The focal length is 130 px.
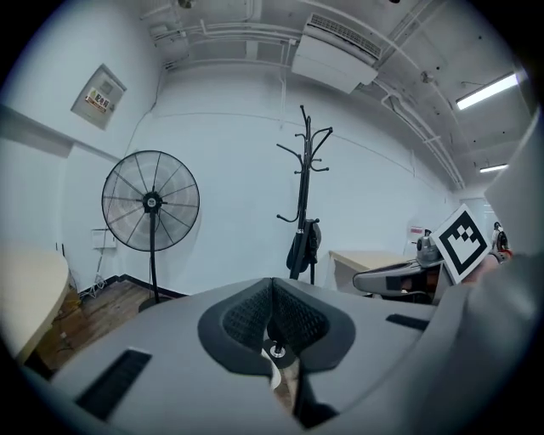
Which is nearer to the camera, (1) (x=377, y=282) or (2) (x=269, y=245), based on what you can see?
(1) (x=377, y=282)

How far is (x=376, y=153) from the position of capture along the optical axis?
156.8 centimetres

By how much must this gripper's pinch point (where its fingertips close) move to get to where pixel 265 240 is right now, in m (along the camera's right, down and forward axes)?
(-0.070, 0.213, 1.191)

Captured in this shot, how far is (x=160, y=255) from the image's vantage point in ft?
3.688

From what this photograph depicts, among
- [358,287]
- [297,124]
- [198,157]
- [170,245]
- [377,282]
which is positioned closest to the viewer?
[377,282]

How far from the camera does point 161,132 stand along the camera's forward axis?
111.8 centimetres

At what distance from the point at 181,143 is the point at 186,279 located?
1514 mm

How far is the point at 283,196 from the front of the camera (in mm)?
1338

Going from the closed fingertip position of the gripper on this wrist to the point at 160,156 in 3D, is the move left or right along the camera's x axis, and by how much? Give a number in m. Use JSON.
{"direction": "left", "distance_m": 0.892}

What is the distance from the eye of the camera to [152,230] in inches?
33.22

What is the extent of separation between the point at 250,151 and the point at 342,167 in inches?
45.15

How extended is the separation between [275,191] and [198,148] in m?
0.976

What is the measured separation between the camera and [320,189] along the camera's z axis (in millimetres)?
1406

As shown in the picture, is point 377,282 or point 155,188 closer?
point 377,282

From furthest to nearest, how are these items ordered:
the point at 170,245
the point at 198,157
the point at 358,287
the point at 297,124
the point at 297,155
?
the point at 297,124 → the point at 198,157 → the point at 170,245 → the point at 297,155 → the point at 358,287

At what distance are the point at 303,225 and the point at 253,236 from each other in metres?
0.664

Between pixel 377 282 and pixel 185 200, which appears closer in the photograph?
pixel 377 282

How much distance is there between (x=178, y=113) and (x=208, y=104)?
1.298 feet

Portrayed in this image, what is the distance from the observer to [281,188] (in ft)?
4.387

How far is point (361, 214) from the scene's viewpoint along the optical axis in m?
1.494

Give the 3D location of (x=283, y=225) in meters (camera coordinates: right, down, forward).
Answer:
(0.123, 0.112, 1.332)

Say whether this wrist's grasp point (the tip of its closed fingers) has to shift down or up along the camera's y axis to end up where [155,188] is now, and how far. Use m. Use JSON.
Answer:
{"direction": "up", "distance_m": 0.271}

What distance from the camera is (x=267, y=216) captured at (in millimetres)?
1310

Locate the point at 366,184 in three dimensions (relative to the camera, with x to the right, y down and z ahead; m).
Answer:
(1.310, -0.416, 1.519)

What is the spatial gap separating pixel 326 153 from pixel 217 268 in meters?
1.824

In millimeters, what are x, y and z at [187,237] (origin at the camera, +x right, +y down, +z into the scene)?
(-867, 233, 1181)

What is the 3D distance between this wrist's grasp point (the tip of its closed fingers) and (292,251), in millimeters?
705
